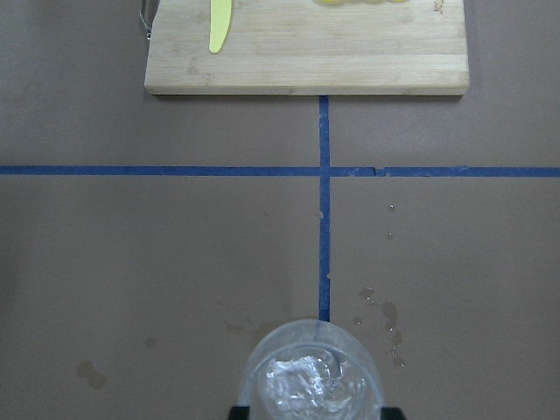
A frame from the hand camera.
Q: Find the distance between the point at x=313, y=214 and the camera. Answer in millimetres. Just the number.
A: 395
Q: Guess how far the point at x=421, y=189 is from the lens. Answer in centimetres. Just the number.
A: 39.4
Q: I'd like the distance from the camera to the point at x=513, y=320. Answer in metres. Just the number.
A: 0.361
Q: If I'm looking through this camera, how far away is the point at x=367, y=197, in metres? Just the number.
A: 0.396
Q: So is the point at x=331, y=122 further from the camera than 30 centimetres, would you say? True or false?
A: True.
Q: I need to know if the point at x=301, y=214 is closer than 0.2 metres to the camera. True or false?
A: False.
